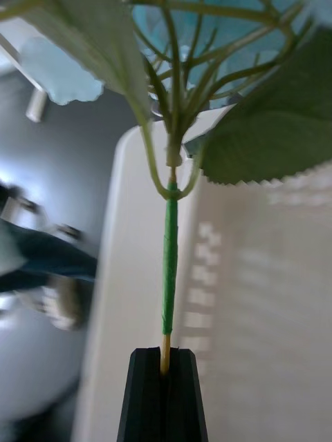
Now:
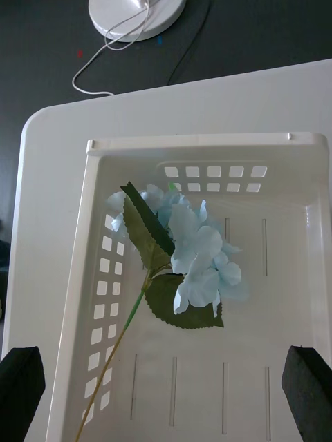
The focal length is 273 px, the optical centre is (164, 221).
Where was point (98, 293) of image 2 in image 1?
[189, 299]
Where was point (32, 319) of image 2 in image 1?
[117, 321]
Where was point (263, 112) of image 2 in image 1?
out of view
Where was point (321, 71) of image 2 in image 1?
out of view
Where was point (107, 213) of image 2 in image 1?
[202, 219]
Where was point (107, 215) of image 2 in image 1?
[202, 222]
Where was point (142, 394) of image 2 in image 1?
[227, 417]
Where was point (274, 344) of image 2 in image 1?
out of view
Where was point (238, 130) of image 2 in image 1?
out of view
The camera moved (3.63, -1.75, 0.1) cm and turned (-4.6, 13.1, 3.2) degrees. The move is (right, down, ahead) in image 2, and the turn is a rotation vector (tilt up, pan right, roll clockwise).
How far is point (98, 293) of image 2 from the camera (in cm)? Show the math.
In image 1: (189, 299)
Lens distortion: small
With the camera's turn undone = (189, 299) rotated by (4.6, -13.1, -3.2) degrees = (130, 276)
Parallax in x = 130 - 98 = 32 px
Pixels from centre = 130 - 164 = -34 px
Depth = (focal length * move right - pixels from centre * move ahead) / parallax = (273 * 3.63 - (-34) * 0.1) / 32 = (990.99 - (-3.4)) / 32 = 994.39 / 32 = 31.1 cm
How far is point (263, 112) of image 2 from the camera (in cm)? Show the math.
In image 1: out of view, so can't triangulate
Depth ≈ 40.5 cm
